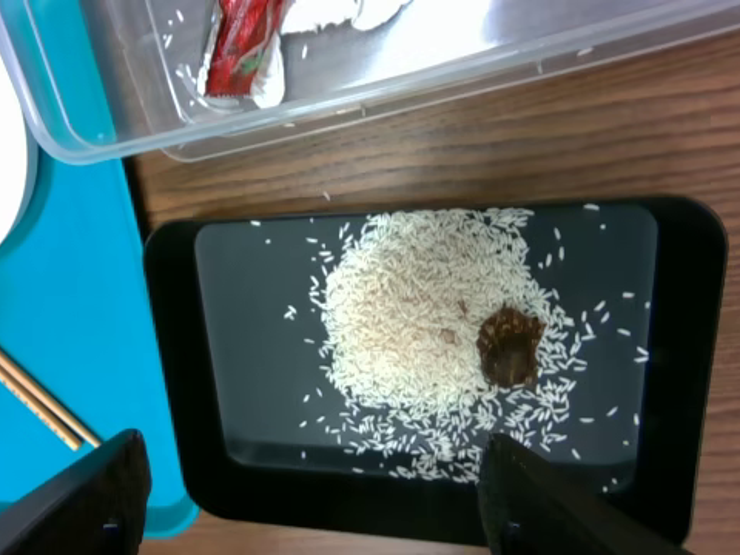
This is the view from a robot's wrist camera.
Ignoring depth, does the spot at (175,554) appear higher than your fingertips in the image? No.
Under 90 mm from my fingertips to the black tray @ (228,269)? No.
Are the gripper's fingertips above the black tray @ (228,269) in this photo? No.
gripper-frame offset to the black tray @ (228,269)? 51 mm left, 50 mm down, 202 mm forward.
